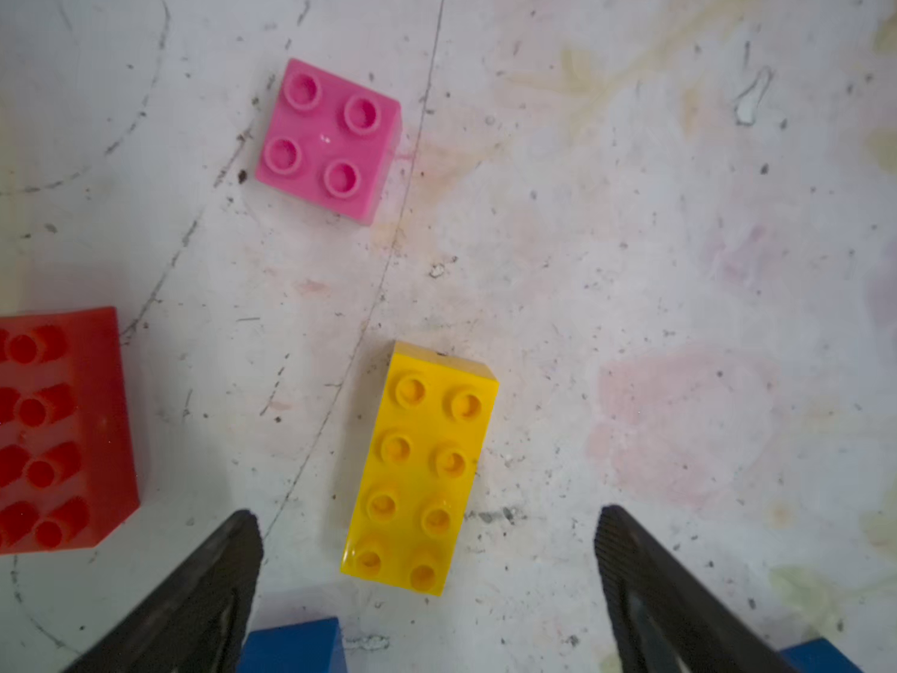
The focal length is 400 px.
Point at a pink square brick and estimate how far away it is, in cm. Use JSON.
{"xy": [329, 141], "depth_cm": 10.9}
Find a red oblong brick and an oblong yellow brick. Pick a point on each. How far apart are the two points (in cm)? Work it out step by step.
Red oblong brick: at (43, 427), depth ~ 10.9 cm
Oblong yellow brick: at (421, 464), depth ~ 11.7 cm
Difference across the image ~ 10.3 cm
Depth difference = 11.7 - 10.9 = 0.8 cm
Distance = sqrt(difference across the image**2 + depth difference**2) = sqrt(10.3**2 + 0.8**2) = 10.3 cm
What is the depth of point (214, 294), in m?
0.13
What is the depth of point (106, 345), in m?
0.12
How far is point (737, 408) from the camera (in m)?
0.14
